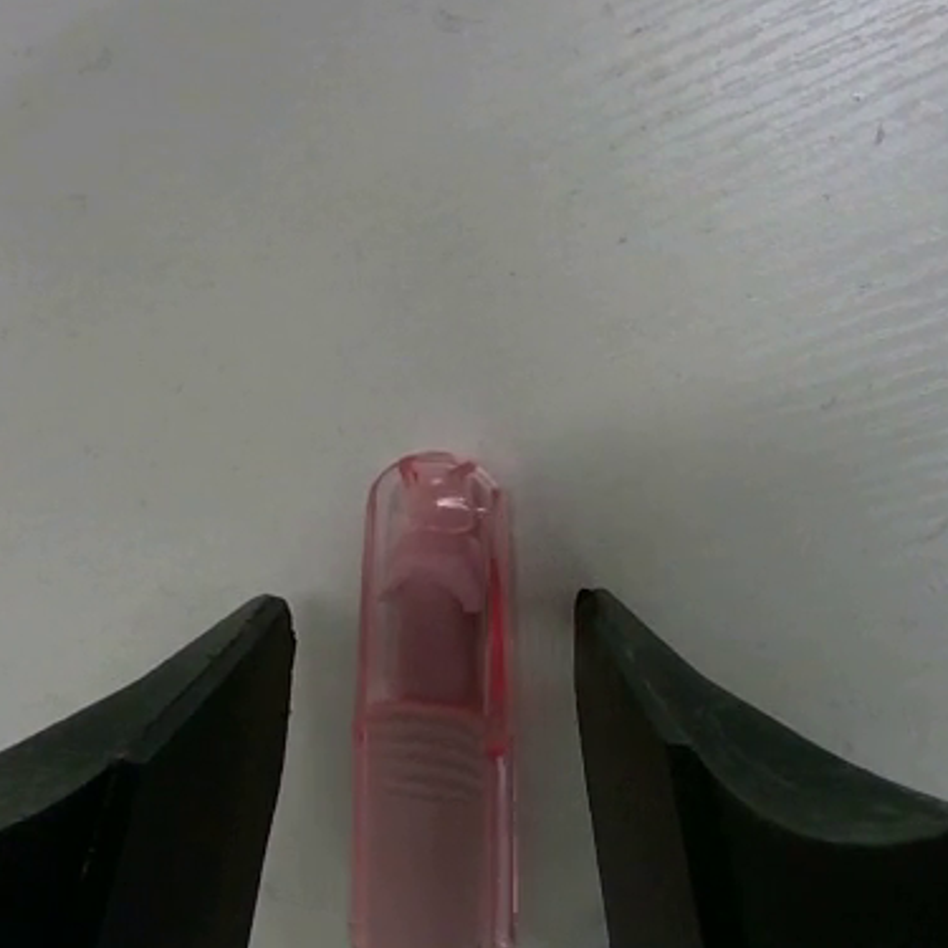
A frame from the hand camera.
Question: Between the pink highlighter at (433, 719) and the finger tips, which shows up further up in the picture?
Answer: The finger tips

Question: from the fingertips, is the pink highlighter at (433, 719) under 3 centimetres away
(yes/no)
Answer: Yes

